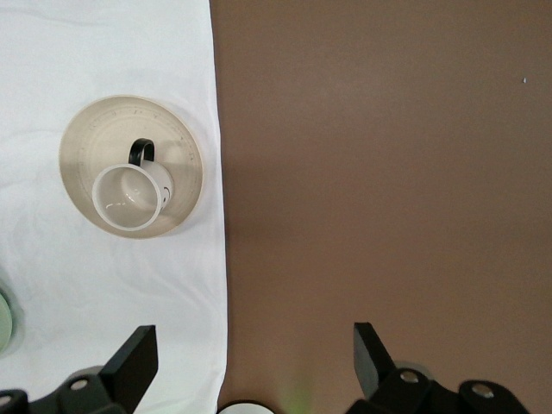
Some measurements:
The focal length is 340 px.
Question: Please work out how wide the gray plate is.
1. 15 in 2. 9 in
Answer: 2

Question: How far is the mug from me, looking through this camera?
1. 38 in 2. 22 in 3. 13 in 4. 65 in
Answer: 2

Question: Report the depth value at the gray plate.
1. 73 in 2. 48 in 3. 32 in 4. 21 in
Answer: 4

